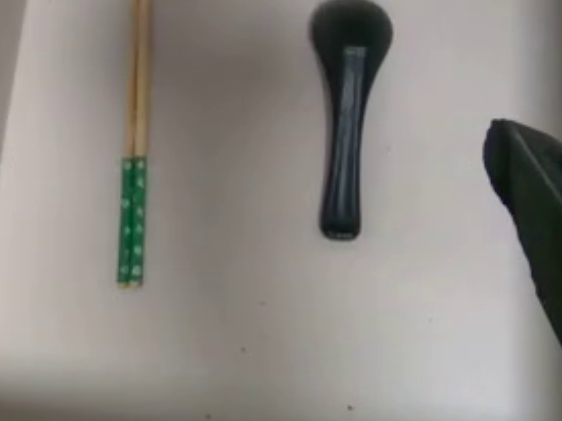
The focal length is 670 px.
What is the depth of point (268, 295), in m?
0.384
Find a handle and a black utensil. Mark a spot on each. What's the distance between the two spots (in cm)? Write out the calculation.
Handle: pixel (340, 215), depth ≈ 37.1 cm
Black utensil: pixel (348, 21), depth ≈ 38.3 cm
Difference across the image ≈ 11.1 cm
Depth difference = 38.3 - 37.1 = 1.2 cm
Distance = √(difference across the image² + depth difference²) = √(11.1² + 1.2²) = 11.2 cm
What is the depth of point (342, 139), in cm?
37.5
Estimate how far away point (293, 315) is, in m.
0.382
